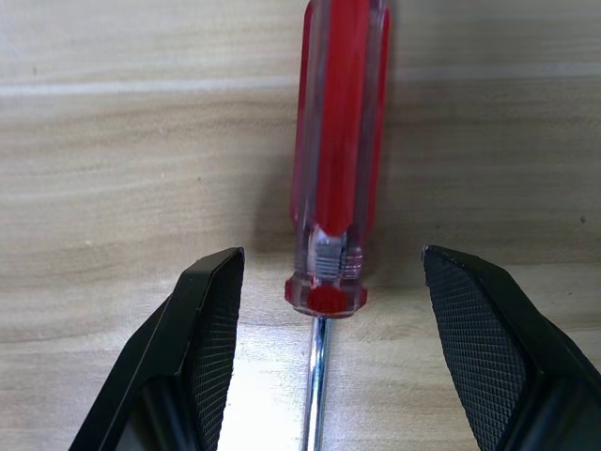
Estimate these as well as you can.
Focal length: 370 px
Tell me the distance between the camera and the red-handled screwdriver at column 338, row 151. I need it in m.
About 0.097 metres

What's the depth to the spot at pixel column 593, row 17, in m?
About 0.111 metres

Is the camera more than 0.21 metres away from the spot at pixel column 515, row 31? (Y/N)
N

